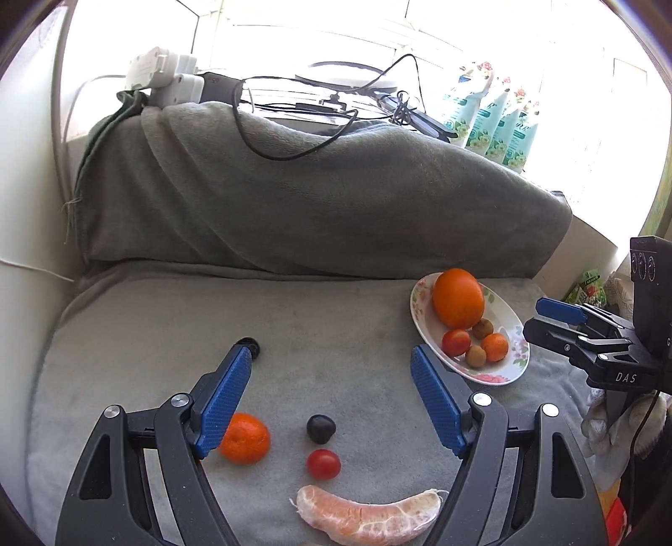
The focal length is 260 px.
Prompt: What's the distance from my viewpoint to the white floral plate at (500, 376)? Give it in millimeters.
Response: 225 mm.

Prompt: depth from camera for the spot at (393, 416)
Give it in millimeters.
Response: 207 mm.

Prompt: Is the small dark round fruit at (320, 429) less than 80 mm from the camera? (yes/no)
Response: No.

Prompt: How far does the spot at (336, 82) lie from the point of view of this shot? Give it in millimeters.
Response: 391 mm.

Prompt: From the camera, how far is the spot at (241, 163)? Give it in millimeters.
Response: 203 mm.

